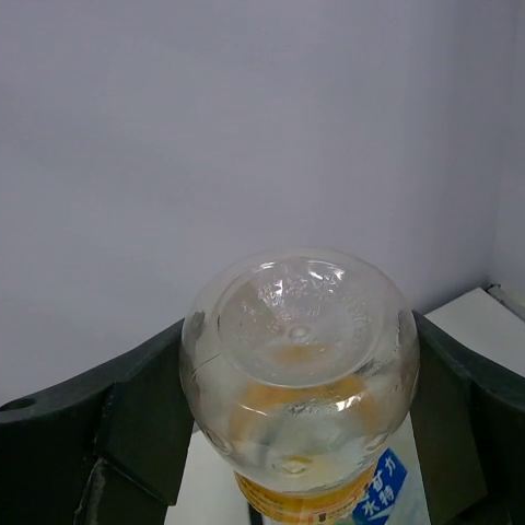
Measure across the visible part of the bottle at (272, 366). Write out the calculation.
Actual span ≈ 6.6 cm
Edges: (184, 319), (394, 431)
Apparent span = √((394 - 184)² + (431 - 319)²) = 238 px
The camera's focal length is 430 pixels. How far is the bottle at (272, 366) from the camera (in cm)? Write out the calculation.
Depth = focal length · actual span / apparent span = 430 · 6.6 / 238 = 11.9 cm
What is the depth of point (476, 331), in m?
0.692
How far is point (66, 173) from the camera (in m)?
0.396
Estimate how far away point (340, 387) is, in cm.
10.5
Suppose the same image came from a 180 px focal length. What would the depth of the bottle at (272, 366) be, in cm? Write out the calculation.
Depth = focal length · actual span / apparent span = 180 · 6.6 / 238 = 5.0 cm
